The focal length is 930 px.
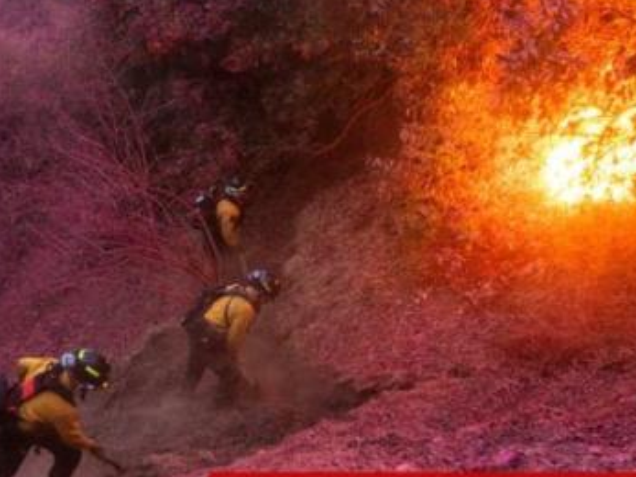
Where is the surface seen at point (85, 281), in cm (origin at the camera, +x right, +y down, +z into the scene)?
(-387, 71, 1512)

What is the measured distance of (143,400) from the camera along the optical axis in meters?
10.8

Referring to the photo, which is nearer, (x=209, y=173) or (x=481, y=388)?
(x=481, y=388)

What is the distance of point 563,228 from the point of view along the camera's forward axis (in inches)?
381

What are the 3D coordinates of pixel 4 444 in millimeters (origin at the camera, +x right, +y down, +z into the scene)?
(-2679, 1767, 7647)

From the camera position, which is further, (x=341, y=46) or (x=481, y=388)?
(x=341, y=46)

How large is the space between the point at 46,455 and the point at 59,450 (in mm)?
2031

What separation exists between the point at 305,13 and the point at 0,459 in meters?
7.31

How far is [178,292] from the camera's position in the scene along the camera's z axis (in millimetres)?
13567

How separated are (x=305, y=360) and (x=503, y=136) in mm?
3229

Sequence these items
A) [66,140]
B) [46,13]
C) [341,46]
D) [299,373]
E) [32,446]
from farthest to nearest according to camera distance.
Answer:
[46,13], [66,140], [341,46], [299,373], [32,446]

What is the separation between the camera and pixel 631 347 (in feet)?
25.2

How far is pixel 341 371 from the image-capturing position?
385 inches

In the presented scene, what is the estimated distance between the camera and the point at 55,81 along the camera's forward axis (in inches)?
665

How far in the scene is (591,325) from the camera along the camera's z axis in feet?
26.7

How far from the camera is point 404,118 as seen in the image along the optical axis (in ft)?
42.6

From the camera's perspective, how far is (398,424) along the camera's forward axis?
294 inches

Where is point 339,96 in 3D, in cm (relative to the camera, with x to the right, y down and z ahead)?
(31, -209, 1391)

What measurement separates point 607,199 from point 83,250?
9.20 metres

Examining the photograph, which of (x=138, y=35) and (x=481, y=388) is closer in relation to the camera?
(x=481, y=388)

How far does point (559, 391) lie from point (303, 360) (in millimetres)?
3712

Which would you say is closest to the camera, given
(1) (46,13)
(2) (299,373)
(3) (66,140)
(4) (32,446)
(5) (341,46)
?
(4) (32,446)

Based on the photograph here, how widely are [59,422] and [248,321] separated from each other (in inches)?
98.5
